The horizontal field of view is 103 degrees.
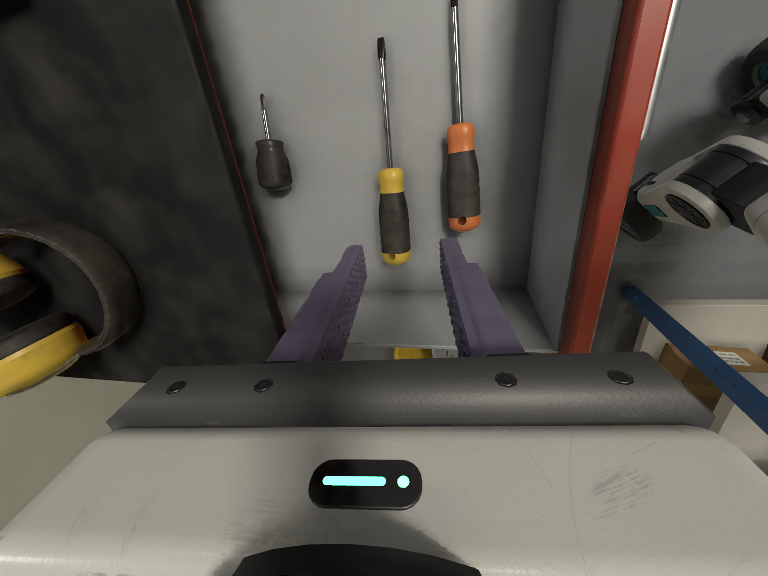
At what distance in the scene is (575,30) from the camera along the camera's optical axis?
214mm

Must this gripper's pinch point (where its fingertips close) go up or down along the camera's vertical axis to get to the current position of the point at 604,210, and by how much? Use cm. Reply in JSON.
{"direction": "up", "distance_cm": 2.8}

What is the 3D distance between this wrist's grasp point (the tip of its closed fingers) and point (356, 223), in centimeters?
17.4

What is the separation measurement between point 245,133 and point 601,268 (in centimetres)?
36.9

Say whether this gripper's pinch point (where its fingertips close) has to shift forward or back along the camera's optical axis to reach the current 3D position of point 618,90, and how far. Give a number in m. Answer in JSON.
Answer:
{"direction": "back", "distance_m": 0.040}

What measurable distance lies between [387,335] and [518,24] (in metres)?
0.297

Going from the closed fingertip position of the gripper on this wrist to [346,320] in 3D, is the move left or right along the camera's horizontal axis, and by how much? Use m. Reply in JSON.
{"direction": "left", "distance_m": 0.030}

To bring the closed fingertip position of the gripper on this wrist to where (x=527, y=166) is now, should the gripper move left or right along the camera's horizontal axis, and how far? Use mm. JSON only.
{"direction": "right", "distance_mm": 131}

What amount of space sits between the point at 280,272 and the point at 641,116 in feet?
1.264

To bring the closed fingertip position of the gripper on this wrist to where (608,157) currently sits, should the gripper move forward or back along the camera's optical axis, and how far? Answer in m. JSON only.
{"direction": "back", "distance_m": 0.028}

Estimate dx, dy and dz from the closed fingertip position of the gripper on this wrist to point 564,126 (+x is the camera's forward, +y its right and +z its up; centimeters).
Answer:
(2.9, 12.8, 10.5)

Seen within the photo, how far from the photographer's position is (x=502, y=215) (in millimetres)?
329

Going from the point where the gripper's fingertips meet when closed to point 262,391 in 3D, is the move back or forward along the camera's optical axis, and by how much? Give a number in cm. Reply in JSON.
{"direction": "back", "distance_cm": 13.3}

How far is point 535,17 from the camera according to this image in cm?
25.3

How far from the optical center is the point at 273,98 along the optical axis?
320 mm

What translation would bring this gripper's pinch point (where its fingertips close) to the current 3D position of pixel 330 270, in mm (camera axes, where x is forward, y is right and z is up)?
(194, -83, 3)

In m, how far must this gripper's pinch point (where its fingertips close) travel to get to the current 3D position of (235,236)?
0.127

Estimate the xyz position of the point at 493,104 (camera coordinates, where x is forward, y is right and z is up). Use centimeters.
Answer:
(28.6, 10.3, 17.2)

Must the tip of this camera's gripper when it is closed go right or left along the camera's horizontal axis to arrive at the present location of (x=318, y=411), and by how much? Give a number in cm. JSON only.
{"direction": "left", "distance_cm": 2.7}

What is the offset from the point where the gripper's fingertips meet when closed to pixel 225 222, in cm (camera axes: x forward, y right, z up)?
(1.8, -13.0, 2.8)
